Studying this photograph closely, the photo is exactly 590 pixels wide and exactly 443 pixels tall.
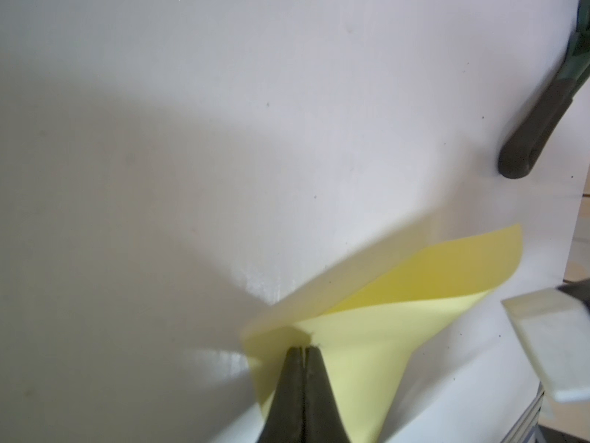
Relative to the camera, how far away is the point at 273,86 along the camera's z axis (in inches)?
2.87

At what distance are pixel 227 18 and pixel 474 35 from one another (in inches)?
5.33

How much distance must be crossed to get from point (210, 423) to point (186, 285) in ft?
0.158

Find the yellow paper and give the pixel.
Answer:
(372,364)

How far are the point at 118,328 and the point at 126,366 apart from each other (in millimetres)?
11

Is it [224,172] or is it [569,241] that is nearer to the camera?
[224,172]

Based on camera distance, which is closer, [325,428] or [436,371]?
[325,428]

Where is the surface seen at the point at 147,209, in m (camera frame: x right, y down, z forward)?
(-0.037, -0.003, 0.063)

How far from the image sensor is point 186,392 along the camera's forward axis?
0.079 metres

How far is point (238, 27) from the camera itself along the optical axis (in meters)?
0.065

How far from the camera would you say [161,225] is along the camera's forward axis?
0.066 metres

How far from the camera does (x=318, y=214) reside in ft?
0.297

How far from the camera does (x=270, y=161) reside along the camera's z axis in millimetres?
77

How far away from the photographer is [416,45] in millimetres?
102

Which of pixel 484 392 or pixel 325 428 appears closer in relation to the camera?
pixel 325 428

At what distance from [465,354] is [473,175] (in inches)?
5.38

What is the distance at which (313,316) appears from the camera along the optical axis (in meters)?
0.100

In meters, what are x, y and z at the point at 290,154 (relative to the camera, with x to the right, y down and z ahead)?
(-0.001, -0.020, 0.080)
